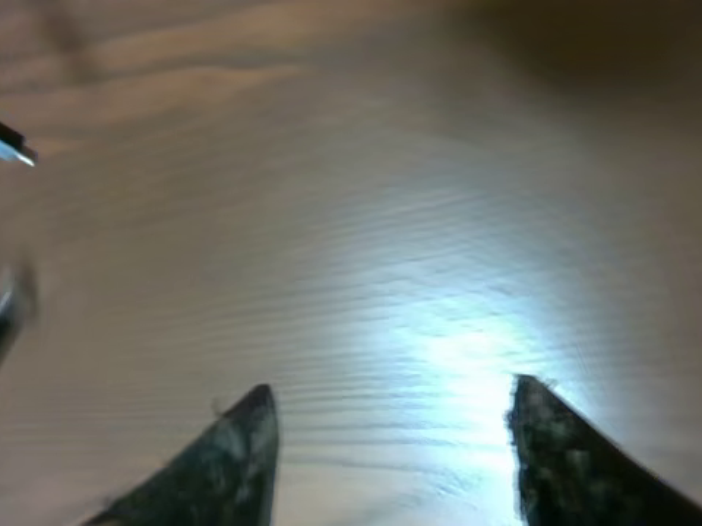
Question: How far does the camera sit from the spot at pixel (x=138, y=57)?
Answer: ~19.1 cm

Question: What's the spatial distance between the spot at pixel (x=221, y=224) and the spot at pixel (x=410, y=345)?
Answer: ~9.4 cm

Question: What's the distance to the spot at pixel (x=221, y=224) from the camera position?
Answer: ~20.4 cm

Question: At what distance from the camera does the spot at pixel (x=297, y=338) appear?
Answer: ~21.1 cm

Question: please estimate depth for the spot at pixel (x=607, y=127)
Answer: ~14.7 cm

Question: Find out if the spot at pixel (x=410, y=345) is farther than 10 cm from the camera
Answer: yes

